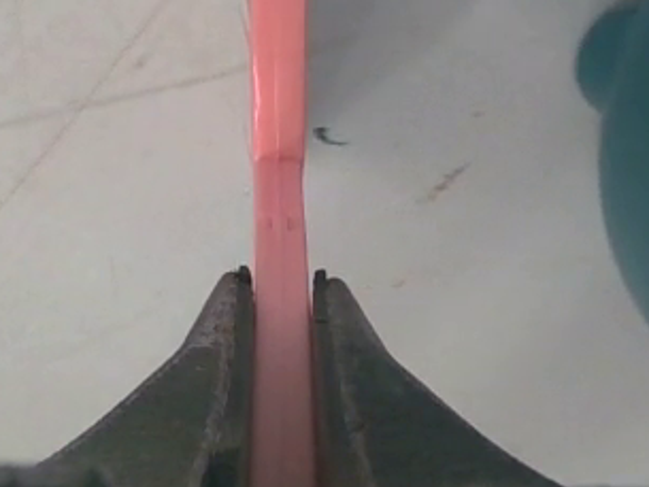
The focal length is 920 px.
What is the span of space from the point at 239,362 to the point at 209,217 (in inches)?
7.80

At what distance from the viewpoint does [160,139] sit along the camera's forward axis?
283mm

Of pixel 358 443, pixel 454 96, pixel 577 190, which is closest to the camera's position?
pixel 358 443

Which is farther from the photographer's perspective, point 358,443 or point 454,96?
point 454,96

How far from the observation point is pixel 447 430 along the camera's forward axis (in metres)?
0.086

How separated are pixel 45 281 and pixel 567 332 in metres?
0.195

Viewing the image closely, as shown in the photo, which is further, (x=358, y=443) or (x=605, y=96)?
(x=605, y=96)

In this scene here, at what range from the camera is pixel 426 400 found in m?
0.094

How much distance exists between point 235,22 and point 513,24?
0.301ft

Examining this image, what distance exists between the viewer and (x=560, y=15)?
11.82 inches

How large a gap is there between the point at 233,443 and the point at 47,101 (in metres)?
0.208

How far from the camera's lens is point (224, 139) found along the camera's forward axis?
0.289 metres

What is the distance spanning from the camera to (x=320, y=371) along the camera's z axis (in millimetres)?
105

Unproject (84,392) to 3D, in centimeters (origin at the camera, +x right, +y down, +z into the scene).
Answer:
(-8.3, 5.1, 31.6)

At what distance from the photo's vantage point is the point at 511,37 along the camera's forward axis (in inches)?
11.76

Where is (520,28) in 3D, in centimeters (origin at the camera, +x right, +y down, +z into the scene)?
(6.4, -7.0, 29.8)

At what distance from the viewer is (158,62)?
27.3cm

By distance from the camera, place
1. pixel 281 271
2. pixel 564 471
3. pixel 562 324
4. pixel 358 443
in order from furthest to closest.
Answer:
pixel 564 471
pixel 562 324
pixel 281 271
pixel 358 443

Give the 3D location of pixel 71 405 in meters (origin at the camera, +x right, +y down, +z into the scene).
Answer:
(-0.087, 0.055, 0.317)

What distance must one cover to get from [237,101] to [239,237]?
4.7 cm

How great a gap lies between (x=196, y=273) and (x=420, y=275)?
8.0cm

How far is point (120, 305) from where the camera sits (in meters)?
0.305

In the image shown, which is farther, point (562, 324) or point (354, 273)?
point (562, 324)
